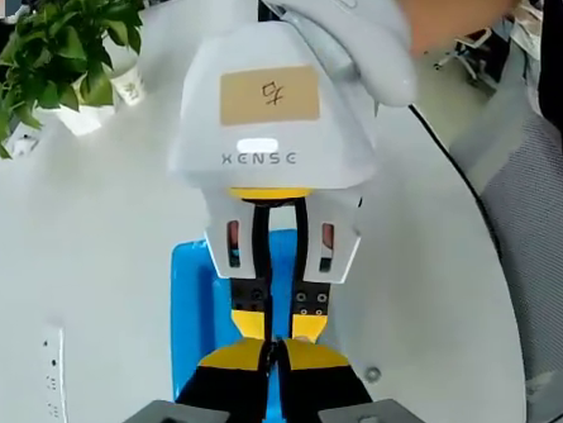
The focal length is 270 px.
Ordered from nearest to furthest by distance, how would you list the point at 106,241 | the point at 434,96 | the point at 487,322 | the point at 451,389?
the point at 451,389 → the point at 487,322 → the point at 106,241 → the point at 434,96

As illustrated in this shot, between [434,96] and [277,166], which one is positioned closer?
[277,166]

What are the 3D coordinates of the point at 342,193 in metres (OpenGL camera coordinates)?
(0.030, 0.009, -0.131)

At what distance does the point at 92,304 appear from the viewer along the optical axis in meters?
0.259

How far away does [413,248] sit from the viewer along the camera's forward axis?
270mm

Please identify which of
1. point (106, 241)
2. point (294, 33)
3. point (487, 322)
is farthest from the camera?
point (106, 241)

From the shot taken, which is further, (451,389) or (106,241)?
(106,241)

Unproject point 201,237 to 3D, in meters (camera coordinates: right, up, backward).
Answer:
(-0.092, -0.030, -0.297)

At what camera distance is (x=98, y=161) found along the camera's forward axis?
38.9 centimetres

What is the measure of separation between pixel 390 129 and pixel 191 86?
360mm

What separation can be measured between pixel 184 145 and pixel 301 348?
9.0 centimetres

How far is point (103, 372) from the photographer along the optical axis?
215mm

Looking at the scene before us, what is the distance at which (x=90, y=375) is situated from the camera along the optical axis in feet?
0.694

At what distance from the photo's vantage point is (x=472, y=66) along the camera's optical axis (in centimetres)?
160.8

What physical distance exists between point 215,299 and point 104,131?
42.0 cm

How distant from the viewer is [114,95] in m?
0.428

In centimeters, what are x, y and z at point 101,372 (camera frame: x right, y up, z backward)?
(-20.7, -18.7, -21.5)

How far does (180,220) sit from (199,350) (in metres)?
0.157

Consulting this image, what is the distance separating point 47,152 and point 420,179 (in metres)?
0.748

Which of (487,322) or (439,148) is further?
(439,148)

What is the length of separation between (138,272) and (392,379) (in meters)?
0.301

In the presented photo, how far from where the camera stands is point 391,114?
1.251 feet

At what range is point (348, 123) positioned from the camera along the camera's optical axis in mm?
67
